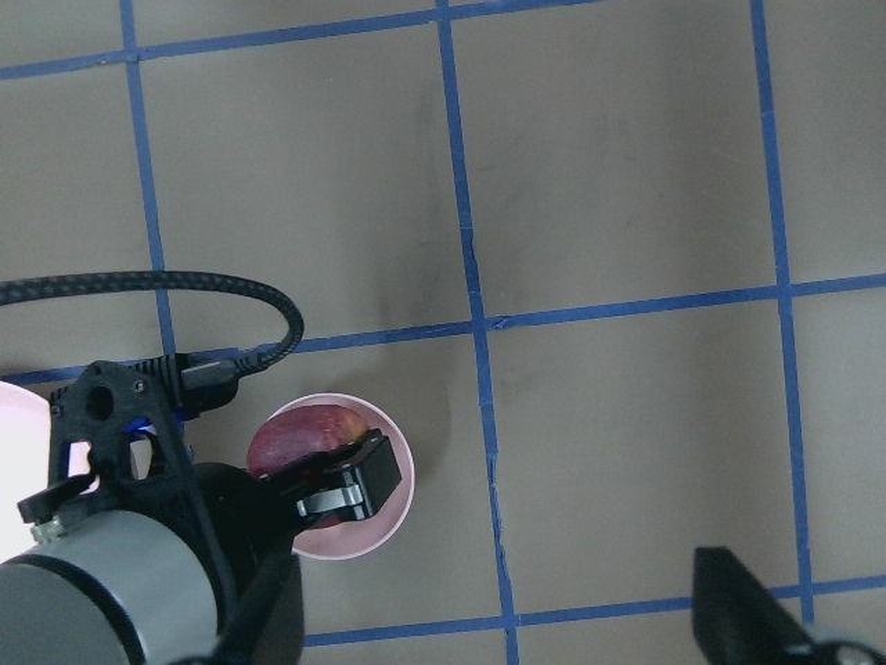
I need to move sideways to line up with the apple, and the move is 10.7 cm to the left.
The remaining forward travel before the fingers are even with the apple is 24.5 cm.
